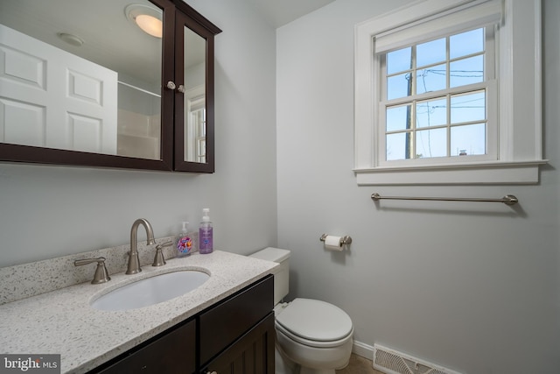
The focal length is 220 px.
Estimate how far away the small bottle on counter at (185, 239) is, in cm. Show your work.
Opposite edges: (183, 221), (185, 256)
Real span ≈ 17.8 cm
Span in pixels = √((185 − 183)² + (256 − 221)²) = 35 px
Depth = focal length × real span / span in pixels = 220 × 17.8 / 35 = 111.9 cm
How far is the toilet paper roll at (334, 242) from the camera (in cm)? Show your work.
Opposite edges: (324, 242), (341, 242)
Real span ≈ 12.3 cm
Span in pixels = 341 − 324 = 17 px
Depth = focal length × real span / span in pixels = 220 × 12.3 / 17 = 159.2 cm
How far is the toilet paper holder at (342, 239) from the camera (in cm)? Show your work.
Opposite edges: (319, 239), (352, 241)
Real span ≈ 23.4 cm
Span in pixels = √((352 − 319)² + (241 − 239)²) = 33 px
Depth = focal length × real span / span in pixels = 220 × 23.4 / 33 = 156.0 cm
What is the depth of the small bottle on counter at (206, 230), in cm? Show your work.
Opposite edges: (205, 208), (205, 253)
Real span ≈ 24.7 cm
Span in pixels = 253 − 208 = 45 px
Depth = focal length × real span / span in pixels = 220 × 24.7 / 45 = 120.8 cm
